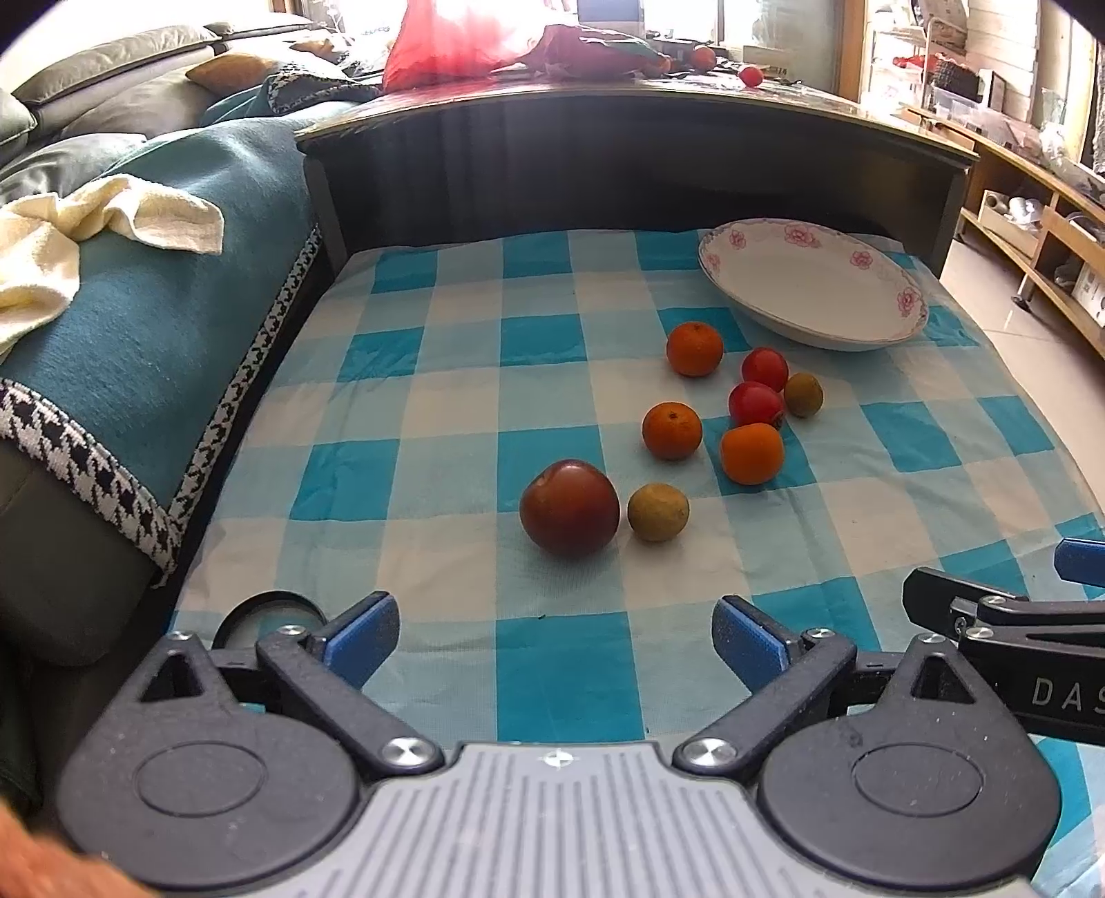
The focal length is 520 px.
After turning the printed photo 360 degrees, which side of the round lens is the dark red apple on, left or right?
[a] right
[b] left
[a]
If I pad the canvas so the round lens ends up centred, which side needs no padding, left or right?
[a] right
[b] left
[a]
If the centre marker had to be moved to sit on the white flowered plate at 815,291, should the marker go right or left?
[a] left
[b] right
[b]
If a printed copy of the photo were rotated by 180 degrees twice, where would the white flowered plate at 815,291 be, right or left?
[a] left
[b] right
[b]
